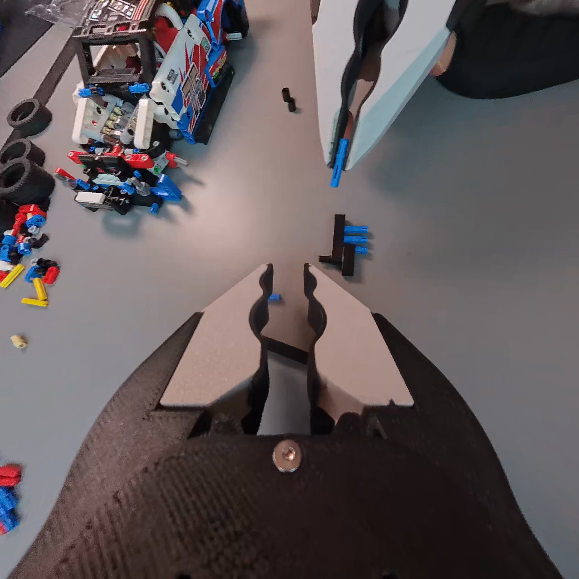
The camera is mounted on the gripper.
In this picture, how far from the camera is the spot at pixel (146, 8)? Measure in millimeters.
187 mm
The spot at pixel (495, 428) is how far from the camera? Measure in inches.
5.1 in
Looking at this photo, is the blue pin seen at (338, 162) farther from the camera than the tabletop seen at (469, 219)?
no
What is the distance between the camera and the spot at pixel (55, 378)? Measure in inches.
7.2 in
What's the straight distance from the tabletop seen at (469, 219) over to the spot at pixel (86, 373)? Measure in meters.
0.295 m
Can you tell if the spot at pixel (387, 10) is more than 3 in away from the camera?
yes
